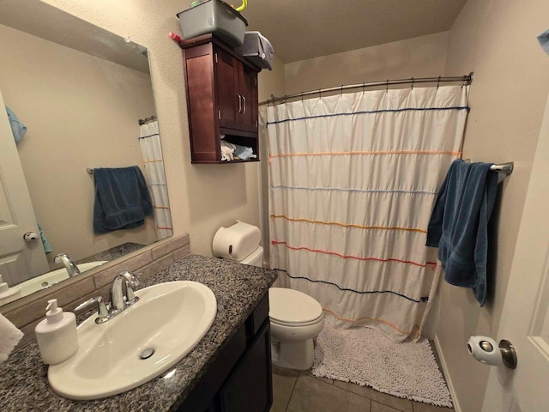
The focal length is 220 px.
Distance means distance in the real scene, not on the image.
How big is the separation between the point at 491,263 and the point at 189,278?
135 centimetres

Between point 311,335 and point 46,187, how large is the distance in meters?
1.47

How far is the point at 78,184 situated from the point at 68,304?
430 mm

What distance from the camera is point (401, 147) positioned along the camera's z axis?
1.49 meters

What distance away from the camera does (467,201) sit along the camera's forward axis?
3.36 ft

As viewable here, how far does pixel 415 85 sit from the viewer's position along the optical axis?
1939mm

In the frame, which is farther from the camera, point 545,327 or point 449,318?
point 449,318

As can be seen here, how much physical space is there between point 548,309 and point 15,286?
1.38 metres

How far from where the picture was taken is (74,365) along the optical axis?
585 millimetres

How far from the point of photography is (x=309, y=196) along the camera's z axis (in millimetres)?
1823

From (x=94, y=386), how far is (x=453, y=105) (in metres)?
2.04

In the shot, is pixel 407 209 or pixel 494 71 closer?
pixel 494 71

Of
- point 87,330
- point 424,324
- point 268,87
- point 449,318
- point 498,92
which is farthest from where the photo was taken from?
point 268,87

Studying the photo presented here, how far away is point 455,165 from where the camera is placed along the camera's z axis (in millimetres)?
1255

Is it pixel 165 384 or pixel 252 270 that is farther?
pixel 252 270

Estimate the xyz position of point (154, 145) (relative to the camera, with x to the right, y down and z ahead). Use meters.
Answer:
(-0.58, -0.30, 1.08)

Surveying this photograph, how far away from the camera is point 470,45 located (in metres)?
1.36

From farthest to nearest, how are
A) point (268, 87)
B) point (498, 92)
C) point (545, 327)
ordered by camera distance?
point (268, 87)
point (498, 92)
point (545, 327)

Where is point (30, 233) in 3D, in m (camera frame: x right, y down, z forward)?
(-0.79, 0.09, 0.72)

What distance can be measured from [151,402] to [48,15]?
1196 mm

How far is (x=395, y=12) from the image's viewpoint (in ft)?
5.11

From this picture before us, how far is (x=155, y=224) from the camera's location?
1.12 metres

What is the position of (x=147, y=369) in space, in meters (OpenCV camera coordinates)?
(-0.32, 0.41, 0.56)
